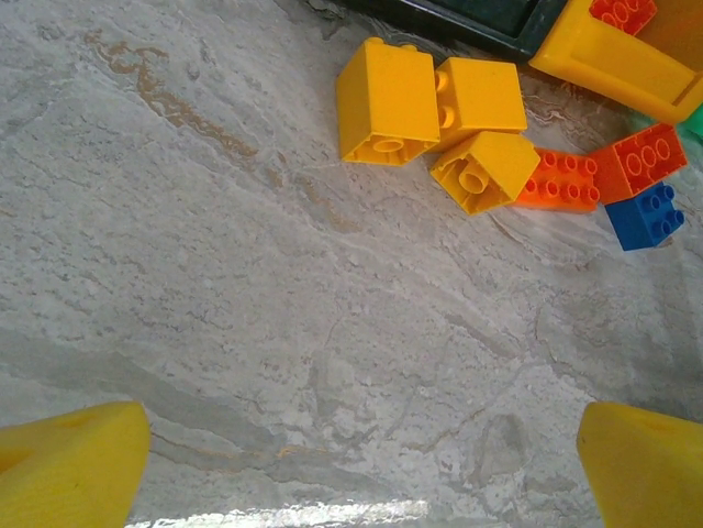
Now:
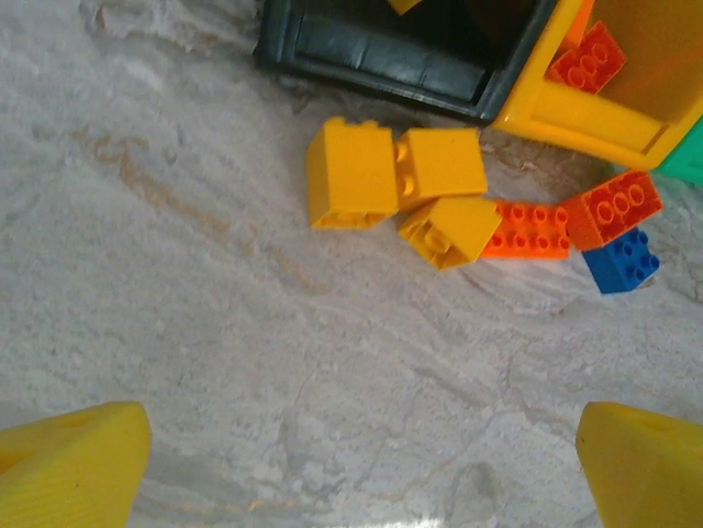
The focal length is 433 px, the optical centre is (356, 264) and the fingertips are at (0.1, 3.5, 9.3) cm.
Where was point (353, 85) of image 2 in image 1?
[391, 5]
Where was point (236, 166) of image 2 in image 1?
[264, 89]
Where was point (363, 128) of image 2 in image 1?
[404, 49]
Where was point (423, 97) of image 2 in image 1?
[464, 24]
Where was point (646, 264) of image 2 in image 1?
[671, 219]
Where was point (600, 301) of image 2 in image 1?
[622, 258]
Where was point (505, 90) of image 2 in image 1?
[548, 23]
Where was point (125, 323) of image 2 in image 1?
[144, 251]
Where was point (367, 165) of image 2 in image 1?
[409, 89]
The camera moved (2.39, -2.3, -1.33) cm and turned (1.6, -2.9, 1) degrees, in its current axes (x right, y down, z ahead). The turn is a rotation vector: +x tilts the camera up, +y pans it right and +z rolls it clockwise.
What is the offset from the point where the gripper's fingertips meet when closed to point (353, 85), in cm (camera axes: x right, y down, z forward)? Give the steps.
Match in image 1: (391, 5)
Lens distortion: small
Corrected for the turn = (391, 5) rotated by (-1.6, 2.9, -1) degrees = (408, 19)
Shift in y = 19 - 85 = -66 px
Pixels from centre = 19 - 264 = -245 px
Depth = (focal length * move down - pixels from centre * move ahead) / shift = (433 * (-2.3) - (-245) * (-1.33)) / (-66) = (-995.9 - 325.85) / (-66) = -1321.75 / (-66) = 20.0 cm
Right of the camera = (x - centre x) * depth / focal length = (353 - 356) * 20.0 / 433 = -0.1 cm
Down from the camera = (y - centre y) * depth / focal length = (85 - 264) * 20.0 / 433 = -8.3 cm
Offset = (right, down, depth) - fingertips = (-0.1, -8.3, 20.0) - (0.1, 3.5, 9.3) = (-0.2, -11.8, 10.7) cm
Would the fingertips close on that exact spot? no
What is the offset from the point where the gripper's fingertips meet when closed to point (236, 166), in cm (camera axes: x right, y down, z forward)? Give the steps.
Match in image 1: (264, 89)
Lens distortion: small
Corrected for the turn = (264, 89) rotated by (-1.6, 2.9, -1) degrees = (285, 106)
Shift in y = 106 - 166 = -60 px
Pixels from centre = 106 - 264 = -158 px
Depth = (focal length * move down - pixels from centre * move ahead) / shift = (433 * (-2.3) - (-158) * (-1.33)) / (-60) = (-995.9 - 210.14) / (-60) = -1206.04 / (-60) = 20.1 cm
Right of the camera = (x - centre x) * depth / focal length = (236 - 356) * 20.1 / 433 = -5.6 cm
Down from the camera = (y - centre y) * depth / focal length = (166 - 264) * 20.1 / 433 = -4.5 cm
Offset = (right, down, depth) - fingertips = (-5.6, -4.5, 20.1) - (0.1, 3.5, 9.3) = (-5.7, -8.0, 10.8) cm
Would the fingertips close on that exact spot? no
